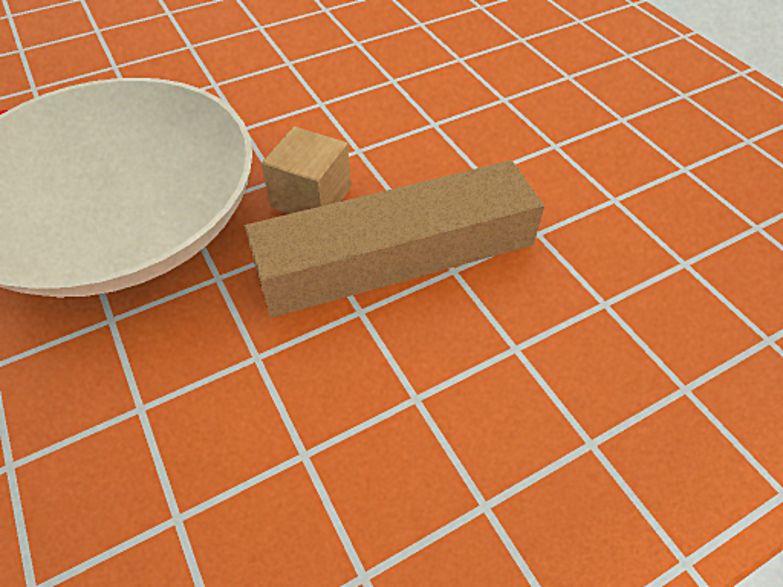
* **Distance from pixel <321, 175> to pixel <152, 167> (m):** 0.109
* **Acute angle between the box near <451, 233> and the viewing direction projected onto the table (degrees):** 70
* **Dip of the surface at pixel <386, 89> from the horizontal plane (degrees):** 0
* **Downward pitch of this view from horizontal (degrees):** 53
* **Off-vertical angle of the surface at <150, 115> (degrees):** 40
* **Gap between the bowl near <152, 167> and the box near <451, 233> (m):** 0.008
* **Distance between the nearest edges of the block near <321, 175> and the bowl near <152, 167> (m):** 0.005
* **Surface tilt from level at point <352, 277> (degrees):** 90
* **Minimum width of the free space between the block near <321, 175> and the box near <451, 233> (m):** 0.014
